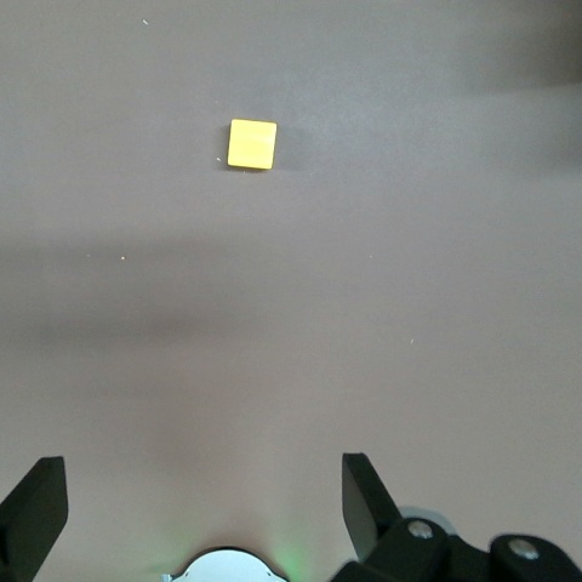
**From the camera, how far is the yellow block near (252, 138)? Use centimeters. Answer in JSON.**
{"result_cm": 51.3}

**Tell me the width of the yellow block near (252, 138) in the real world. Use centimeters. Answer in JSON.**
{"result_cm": 5.1}

